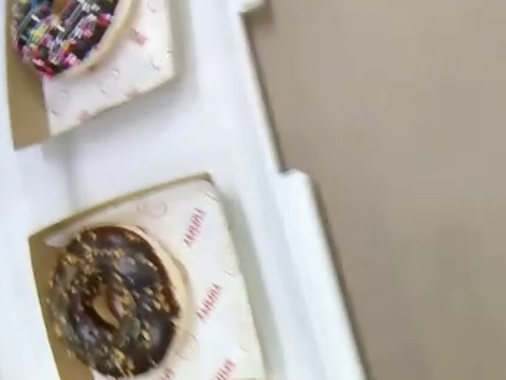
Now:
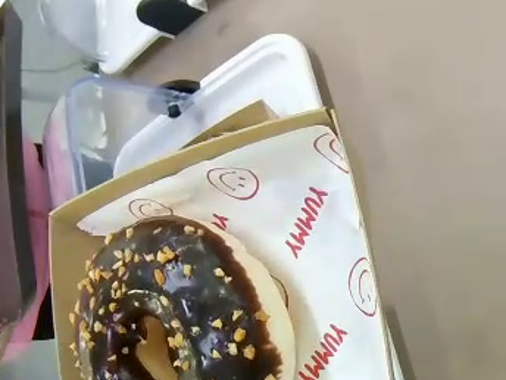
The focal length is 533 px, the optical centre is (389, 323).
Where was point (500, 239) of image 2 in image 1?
[497, 100]
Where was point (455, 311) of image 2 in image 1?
[421, 201]
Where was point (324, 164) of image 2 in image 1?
moved
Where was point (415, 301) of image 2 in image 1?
[357, 185]
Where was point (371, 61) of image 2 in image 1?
out of view
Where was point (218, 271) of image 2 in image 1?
moved
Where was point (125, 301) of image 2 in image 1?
moved
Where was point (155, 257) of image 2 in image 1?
moved
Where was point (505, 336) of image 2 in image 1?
[497, 240]
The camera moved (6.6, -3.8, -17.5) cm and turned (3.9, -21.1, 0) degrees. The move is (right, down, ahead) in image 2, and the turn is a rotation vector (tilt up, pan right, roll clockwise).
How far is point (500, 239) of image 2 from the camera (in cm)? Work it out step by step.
Same point in image 1: (497, 100)
Lens distortion: too large to triangulate
Estimated depth: about 41.5 cm
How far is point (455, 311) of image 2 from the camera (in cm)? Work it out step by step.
Same point in image 1: (421, 201)
Lens distortion: small
Without the rotation = (421, 201) rotated by (-3.9, 21.1, 0) degrees = (630, 229)
Disparity in x = 630 - 455 = 175 px
Pixels from centre = 630 - 389 = 241 px
Depth = (focal length * move right - pixels from centre * move ahead) / disparity = (533 * 6.6 - 241 * (-17.5)) / 175 = (3517.8 - (-4217.5)) / 175 = 7735.3 / 175 = 44.2 cm
